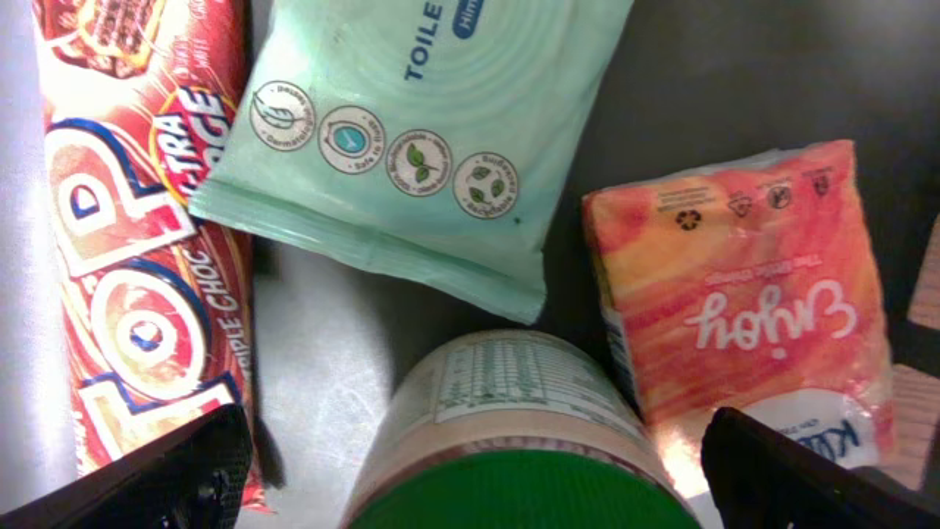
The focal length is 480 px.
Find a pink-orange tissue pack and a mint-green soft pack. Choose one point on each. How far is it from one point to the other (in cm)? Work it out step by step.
Pink-orange tissue pack: at (732, 244), depth ≈ 9.6 cm
Mint-green soft pack: at (392, 166), depth ≈ 10.4 cm
Difference across the image ≈ 7.2 cm
Depth difference = 10.4 − 9.6 = 0.8 cm
Straight-line distance = √(difference across the image² + depth difference²) = √(7.2² + 0.8²) = 7.2 cm
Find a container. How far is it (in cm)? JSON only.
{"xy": [514, 448], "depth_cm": 7.1}
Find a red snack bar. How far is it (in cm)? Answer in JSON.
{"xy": [141, 58], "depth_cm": 10.5}
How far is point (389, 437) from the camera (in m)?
0.090
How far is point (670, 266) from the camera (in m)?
0.098
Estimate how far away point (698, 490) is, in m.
0.107
